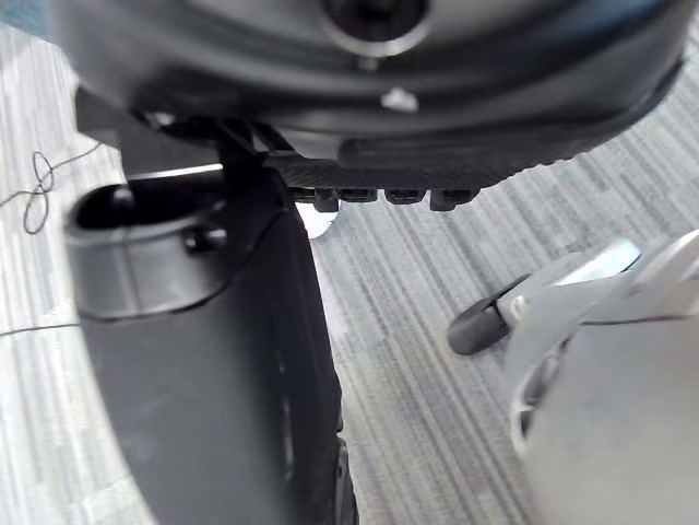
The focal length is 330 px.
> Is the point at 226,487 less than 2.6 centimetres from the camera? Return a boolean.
False
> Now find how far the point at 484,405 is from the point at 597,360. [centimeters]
42.5 centimetres.
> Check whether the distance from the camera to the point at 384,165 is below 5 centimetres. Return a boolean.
False
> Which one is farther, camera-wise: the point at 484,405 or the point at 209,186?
The point at 484,405.
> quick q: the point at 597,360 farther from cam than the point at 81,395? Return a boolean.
False
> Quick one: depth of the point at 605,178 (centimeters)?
51.0 centimetres.
